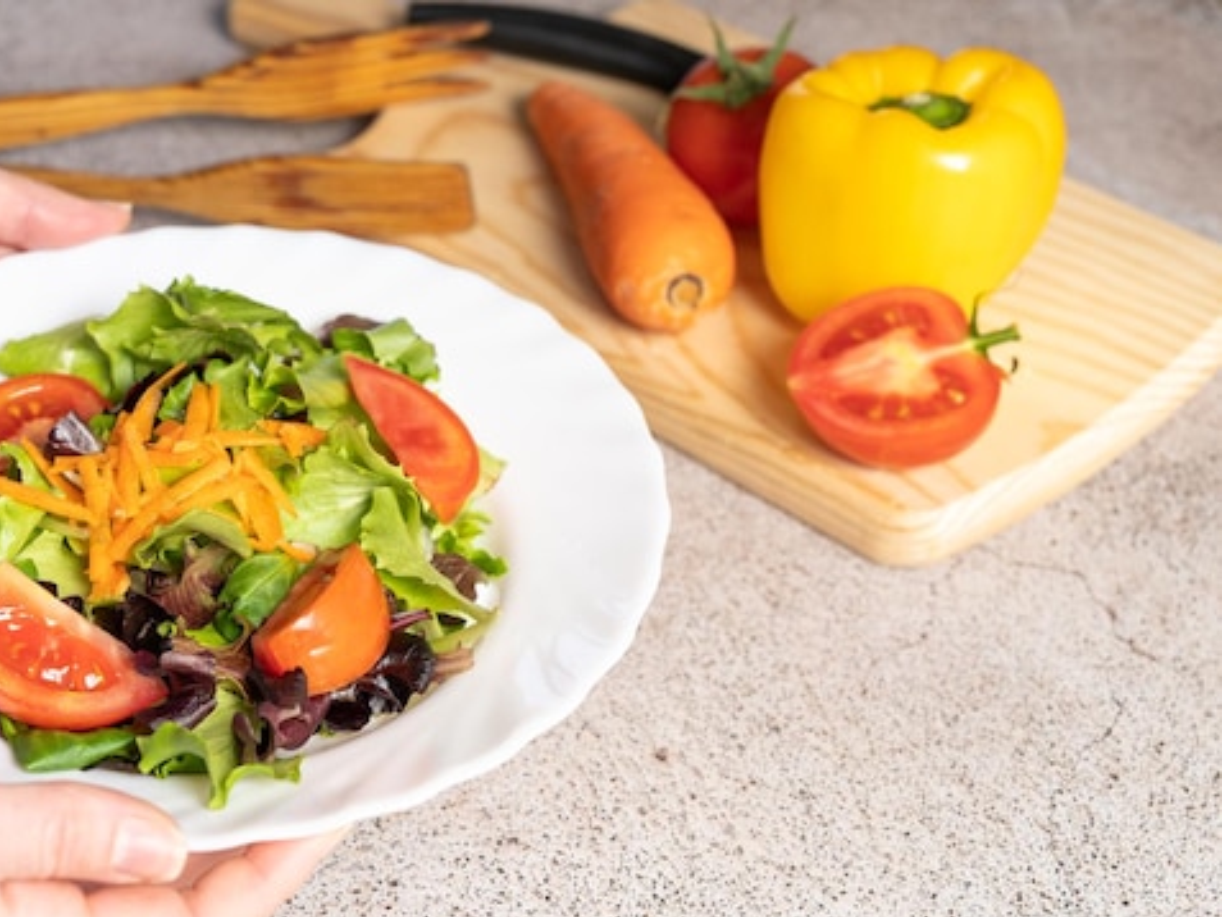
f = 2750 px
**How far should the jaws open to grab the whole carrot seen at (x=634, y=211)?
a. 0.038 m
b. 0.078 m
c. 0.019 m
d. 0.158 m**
a.

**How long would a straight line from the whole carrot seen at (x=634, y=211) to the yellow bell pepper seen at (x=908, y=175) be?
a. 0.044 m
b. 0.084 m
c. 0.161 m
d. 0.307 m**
b.

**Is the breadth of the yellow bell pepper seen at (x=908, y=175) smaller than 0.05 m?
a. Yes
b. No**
b.

